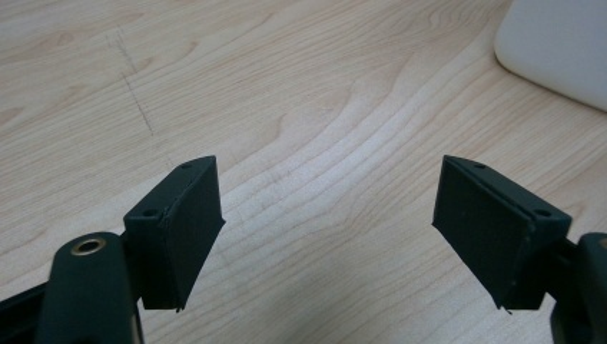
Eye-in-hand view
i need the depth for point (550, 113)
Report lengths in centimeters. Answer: About 19 centimeters.
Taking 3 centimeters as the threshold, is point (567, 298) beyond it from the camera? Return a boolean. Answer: True
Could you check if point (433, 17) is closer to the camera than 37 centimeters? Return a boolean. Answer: True
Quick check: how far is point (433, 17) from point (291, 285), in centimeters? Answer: About 23 centimeters.
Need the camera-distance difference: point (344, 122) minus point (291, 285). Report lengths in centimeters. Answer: About 5 centimeters.
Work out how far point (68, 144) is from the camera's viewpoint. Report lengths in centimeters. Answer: About 18 centimeters.
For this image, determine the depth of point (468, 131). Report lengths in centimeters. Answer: About 18 centimeters.
